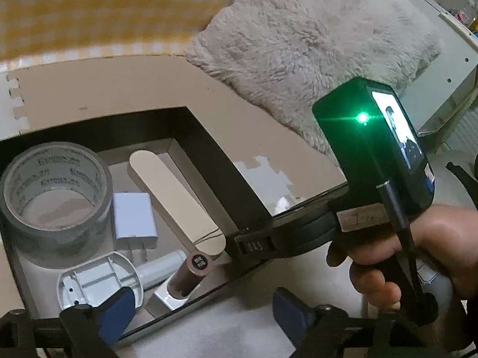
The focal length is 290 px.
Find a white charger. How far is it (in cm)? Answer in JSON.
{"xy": [134, 221], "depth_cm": 24.1}
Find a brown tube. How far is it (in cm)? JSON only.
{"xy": [187, 278], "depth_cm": 17.4}
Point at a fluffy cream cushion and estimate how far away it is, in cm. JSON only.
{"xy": [315, 36], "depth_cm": 35.4}
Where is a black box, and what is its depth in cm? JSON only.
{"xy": [8, 158], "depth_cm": 19.7}
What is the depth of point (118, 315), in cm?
11.4
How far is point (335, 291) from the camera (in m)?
0.309
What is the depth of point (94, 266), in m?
0.215
